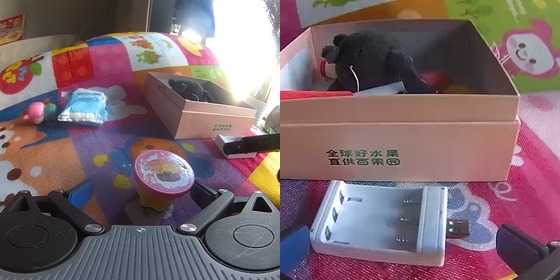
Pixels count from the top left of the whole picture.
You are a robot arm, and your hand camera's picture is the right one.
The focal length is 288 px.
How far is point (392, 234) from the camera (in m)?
0.155
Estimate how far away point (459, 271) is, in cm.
14.7
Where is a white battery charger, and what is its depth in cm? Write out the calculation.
Pixel: (383, 225)
Edges: (314, 219), (468, 228)
Size in the image = √((468 - 314)² + (228 - 219)²) = 154 px
Real size ≈ 9.1 cm
Distance = focal length × real size / size in the image = 288 × 9.1 / 154 = 17.0 cm
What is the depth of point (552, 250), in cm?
8.3
